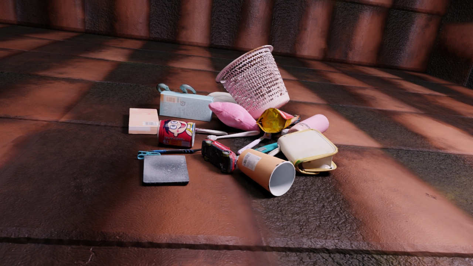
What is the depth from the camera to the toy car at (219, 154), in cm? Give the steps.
Opposite edges: (202, 142), (235, 166)
Physical span across the view ≈ 10.1 cm
Span in pixels = √((235 - 202)² + (166 - 142)²) = 41 px
Focal length ≈ 340 px
Distance from the camera = focal length × physical span / span in pixels = 340 × 10.1 / 41 = 83.8 cm
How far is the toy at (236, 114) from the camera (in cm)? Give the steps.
Opposite edges: (208, 106), (256, 121)
Physical span across the view ≈ 15.5 cm
Span in pixels = √((256 - 208)² + (121 - 106)²) = 50 px
Distance from the camera = focal length × physical span / span in pixels = 340 × 15.5 / 50 = 105.4 cm
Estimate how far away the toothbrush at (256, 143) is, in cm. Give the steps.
Opposite edges: (237, 151), (271, 134)
Physical span across the view ≈ 10.9 cm
Span in pixels = √((271 - 237)² + (151 - 134)²) = 38 px
Distance from the camera = focal length × physical span / span in pixels = 340 × 10.9 / 38 = 97.5 cm
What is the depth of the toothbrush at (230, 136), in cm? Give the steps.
Opposite edges: (207, 138), (260, 132)
Physical span across the view ≈ 15.8 cm
Span in pixels = √((260 - 207)² + (138 - 132)²) = 53 px
Distance from the camera = focal length × physical span / span in pixels = 340 × 15.8 / 53 = 101.4 cm
